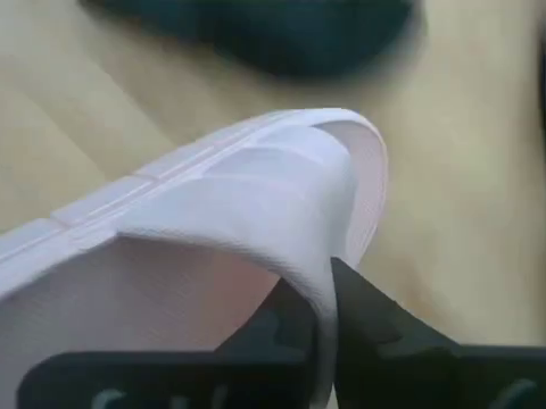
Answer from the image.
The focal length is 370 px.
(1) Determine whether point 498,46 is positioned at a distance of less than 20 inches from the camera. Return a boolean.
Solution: true
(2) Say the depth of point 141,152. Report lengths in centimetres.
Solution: Approximately 25.3 centimetres.
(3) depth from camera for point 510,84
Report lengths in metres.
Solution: Its depth is about 0.260 metres.
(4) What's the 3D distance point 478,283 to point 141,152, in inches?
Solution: Approximately 9.6 inches.
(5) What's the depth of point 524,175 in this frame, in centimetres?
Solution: Point 524,175 sits about 25.1 centimetres away.
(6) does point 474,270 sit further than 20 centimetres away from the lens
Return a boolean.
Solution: true
